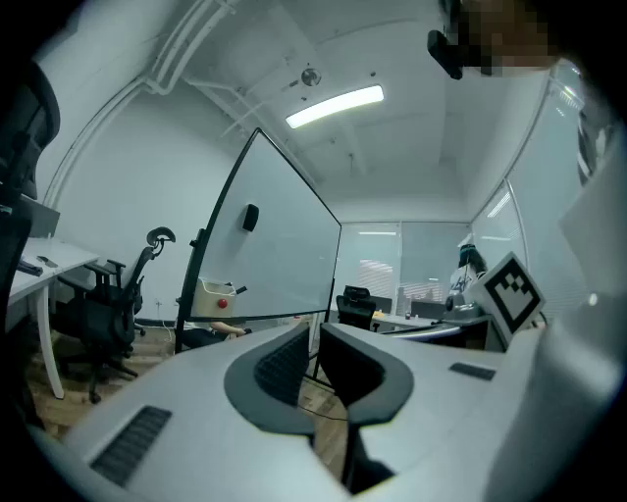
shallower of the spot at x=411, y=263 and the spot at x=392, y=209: the spot at x=411, y=263
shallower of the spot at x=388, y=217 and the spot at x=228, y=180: the spot at x=228, y=180
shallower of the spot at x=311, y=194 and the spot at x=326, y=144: the spot at x=311, y=194
